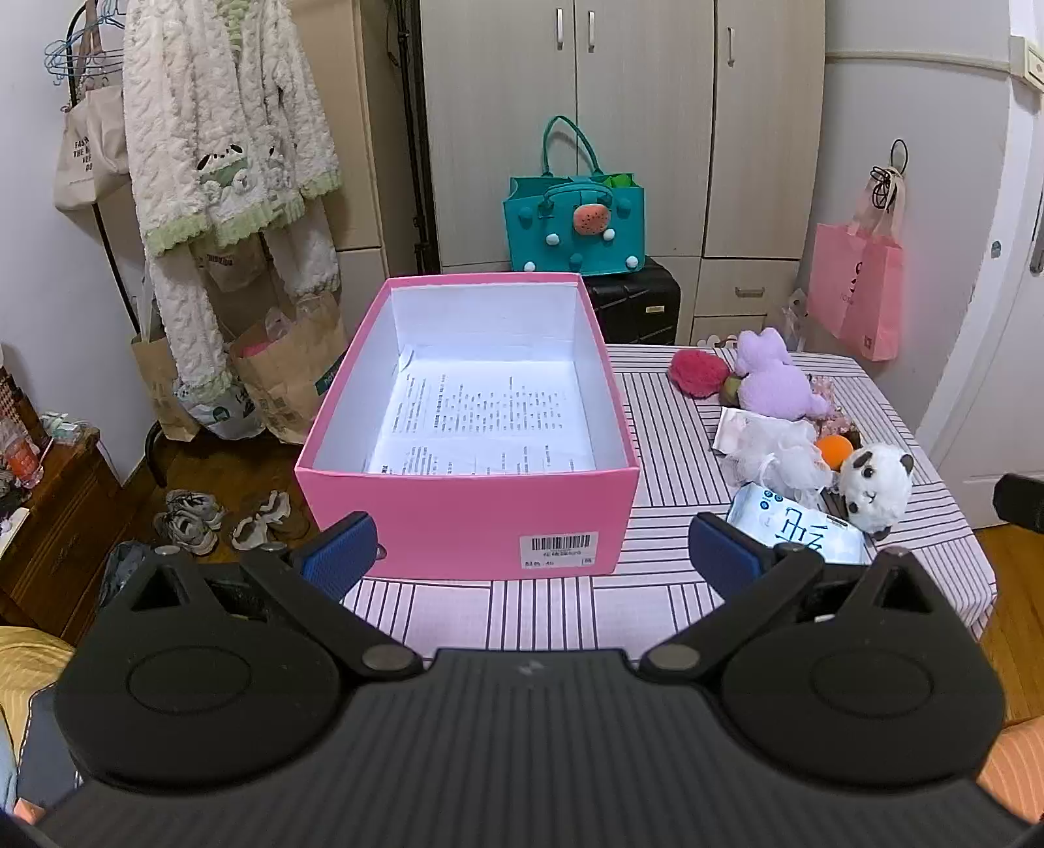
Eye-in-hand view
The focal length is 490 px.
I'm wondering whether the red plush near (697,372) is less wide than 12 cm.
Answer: yes
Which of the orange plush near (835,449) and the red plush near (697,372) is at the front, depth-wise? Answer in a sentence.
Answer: Comparing how far the orange plush near (835,449) and the red plush near (697,372) are from the camera, the nearer is the orange plush.
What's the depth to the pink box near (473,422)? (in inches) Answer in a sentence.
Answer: From where the picture was taken, the pink box near (473,422) is about 18.4 in away.
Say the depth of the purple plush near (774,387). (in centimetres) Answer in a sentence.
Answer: Seen from the camera, the purple plush near (774,387) lies at a depth of 42.4 cm.
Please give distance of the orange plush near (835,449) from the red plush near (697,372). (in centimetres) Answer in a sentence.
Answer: Measured point to point, the orange plush near (835,449) and the red plush near (697,372) are 16.6 cm apart.
